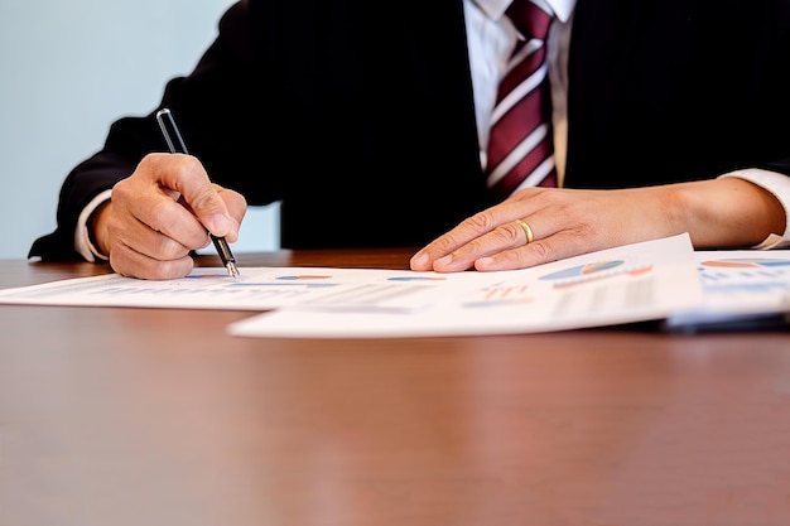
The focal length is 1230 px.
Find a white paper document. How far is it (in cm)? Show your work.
Position in the image: (516, 299)
Edges: (232, 333), (694, 276)
Apparent size = √((694 − 232)² + (333 − 276)²) = 466 px
True size ≈ 26.0 cm
Depth = focal length × true size ÷ apparent size = 1230 × 26.0 ÷ 466 = 68.6 cm
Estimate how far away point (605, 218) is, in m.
0.98
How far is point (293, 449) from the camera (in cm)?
54.3
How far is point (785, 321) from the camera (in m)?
0.64
